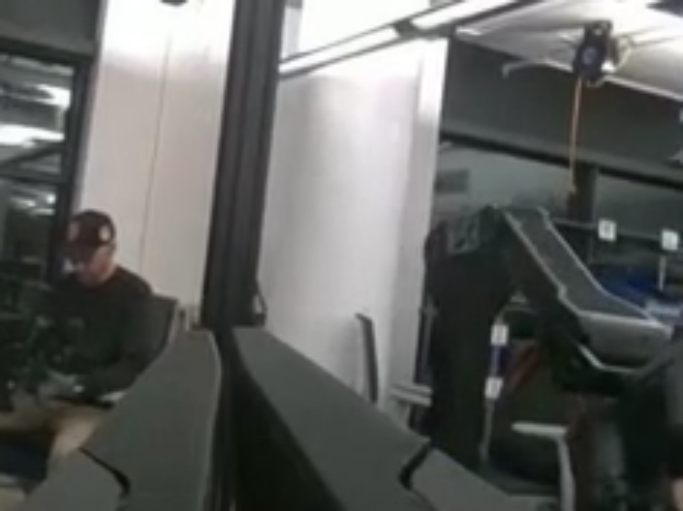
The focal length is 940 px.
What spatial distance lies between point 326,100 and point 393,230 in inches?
30.72

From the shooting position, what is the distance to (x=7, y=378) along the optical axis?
2194 mm

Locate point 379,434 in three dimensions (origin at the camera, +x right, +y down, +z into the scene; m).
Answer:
(0.003, 0.015, 0.080)

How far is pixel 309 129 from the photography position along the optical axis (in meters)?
5.08

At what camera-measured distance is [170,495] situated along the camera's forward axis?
6.7 centimetres

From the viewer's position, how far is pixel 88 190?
186.23 inches

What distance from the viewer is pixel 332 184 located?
497.3cm

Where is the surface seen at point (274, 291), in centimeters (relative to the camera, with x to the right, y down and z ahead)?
(-37.8, 19.2, 510.8)

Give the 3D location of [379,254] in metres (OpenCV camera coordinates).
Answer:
(0.165, -0.012, 4.940)

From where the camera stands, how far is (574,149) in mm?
5799

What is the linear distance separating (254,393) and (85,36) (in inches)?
200.72

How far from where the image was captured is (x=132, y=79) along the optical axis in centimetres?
486.2

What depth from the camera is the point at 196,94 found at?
4975 millimetres

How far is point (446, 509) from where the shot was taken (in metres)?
0.07
